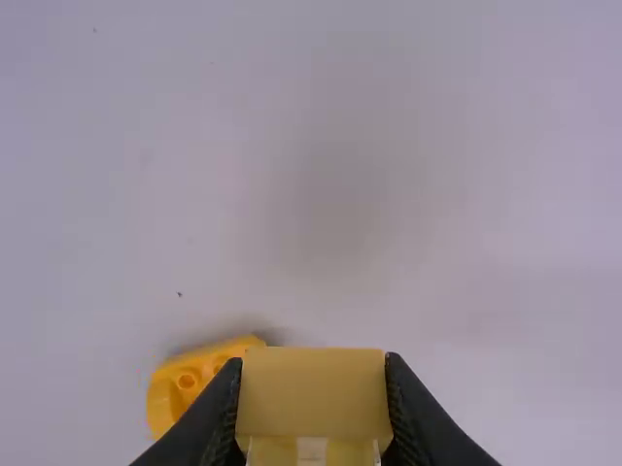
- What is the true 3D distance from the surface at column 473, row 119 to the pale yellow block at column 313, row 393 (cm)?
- 14.1 cm.
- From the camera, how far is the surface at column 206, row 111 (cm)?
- 16.3 cm.
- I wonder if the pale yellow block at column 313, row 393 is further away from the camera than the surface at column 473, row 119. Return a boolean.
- False
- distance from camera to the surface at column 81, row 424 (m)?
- 0.190 m.
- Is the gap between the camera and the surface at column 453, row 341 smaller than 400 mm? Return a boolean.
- True
